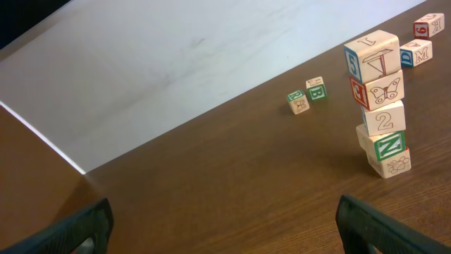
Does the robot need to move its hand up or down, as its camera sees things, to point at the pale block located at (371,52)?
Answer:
up
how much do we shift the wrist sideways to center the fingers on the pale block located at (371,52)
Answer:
right: 11.8 cm
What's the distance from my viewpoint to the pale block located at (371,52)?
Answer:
18.2 cm
